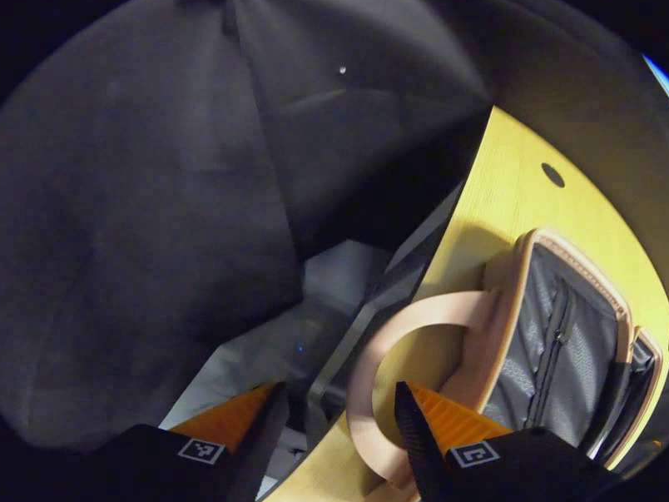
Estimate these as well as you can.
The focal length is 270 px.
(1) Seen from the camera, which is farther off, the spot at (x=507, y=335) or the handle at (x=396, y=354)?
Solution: the handle at (x=396, y=354)
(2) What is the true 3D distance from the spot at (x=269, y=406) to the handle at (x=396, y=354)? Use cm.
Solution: ~10.8cm
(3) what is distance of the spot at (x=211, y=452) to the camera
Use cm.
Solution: ~5.2cm
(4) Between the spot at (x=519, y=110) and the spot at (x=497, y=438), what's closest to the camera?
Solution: the spot at (x=497, y=438)
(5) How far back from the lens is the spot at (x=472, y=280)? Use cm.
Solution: ~22.8cm
